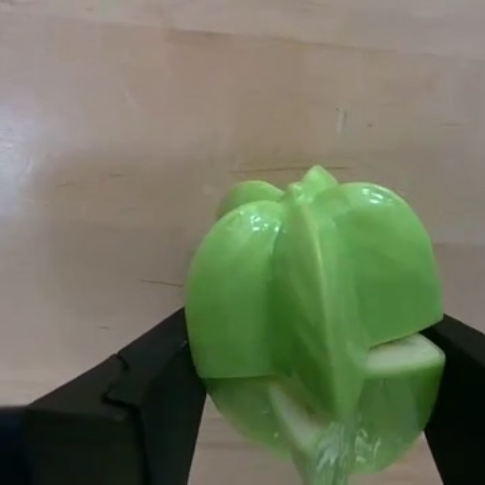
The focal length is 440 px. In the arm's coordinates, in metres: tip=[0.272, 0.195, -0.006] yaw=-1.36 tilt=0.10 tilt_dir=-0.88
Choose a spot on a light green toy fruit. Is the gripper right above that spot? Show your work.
Light green toy fruit: at (314, 290)
Spot straight below the gripper: (313, 322)
Gap right in the image ≈ -0.006 m
Gap up in the image ≈ 0.022 m
Image right, in the arm's axes = (cos(yaw), sin(yaw)) = (cos(-1.36), sin(-1.36)) = (0.209, -0.978)
Image up, in the arm's axes = (-sin(yaw), cos(yaw)) = (0.978, 0.209)
Move = gap right · image right + gap up · image up = -0.006 · (0.209, -0.978) + 0.022 · (0.978, 0.209) = (0.020, 0.010) m
New position = tip + move = (0.272, 0.195) + (0.020, 0.010) = (0.292, 0.205) m
Length of the move = √(0.020² + 0.010²) = 0.022 m
Lined up (within 0.02 m)? 0.022 ≥ 0.02, so no
